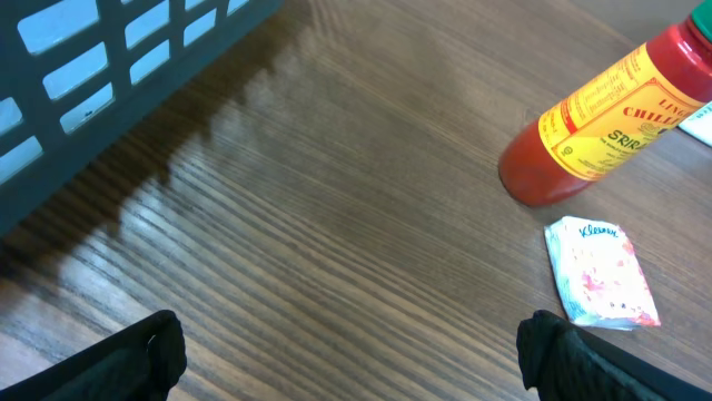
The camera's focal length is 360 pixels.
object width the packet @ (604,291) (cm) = 6
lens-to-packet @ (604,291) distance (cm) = 23
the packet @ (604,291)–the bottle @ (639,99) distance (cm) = 12
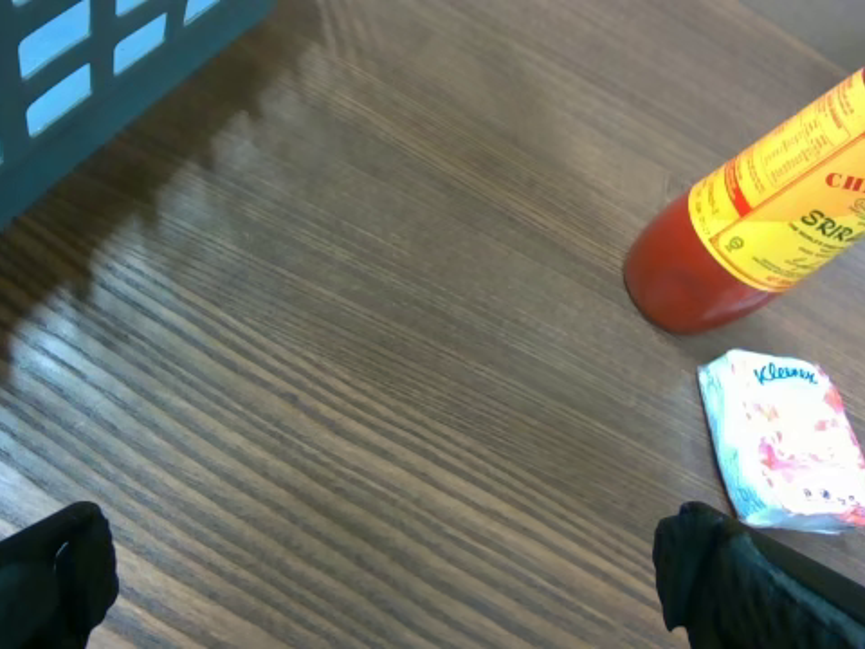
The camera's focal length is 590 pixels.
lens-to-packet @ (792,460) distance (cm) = 24
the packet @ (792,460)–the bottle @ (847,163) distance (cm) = 12
